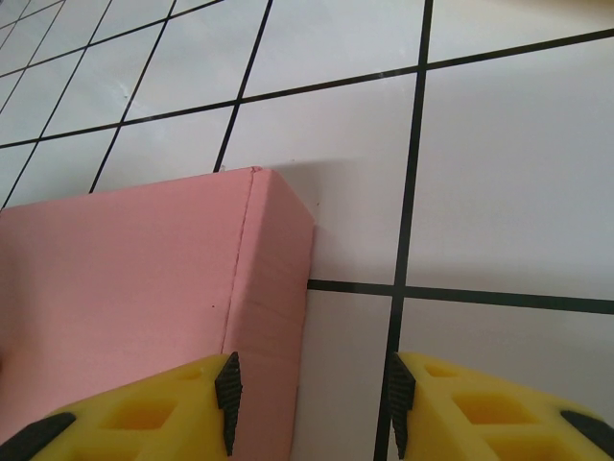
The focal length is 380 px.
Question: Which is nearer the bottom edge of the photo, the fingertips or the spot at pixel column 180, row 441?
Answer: the spot at pixel column 180, row 441

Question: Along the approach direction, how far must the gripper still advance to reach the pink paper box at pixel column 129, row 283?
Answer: approx. 1.6 inches

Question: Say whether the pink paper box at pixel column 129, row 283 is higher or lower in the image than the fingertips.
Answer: higher

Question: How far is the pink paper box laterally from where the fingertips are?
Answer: 2.5 inches left

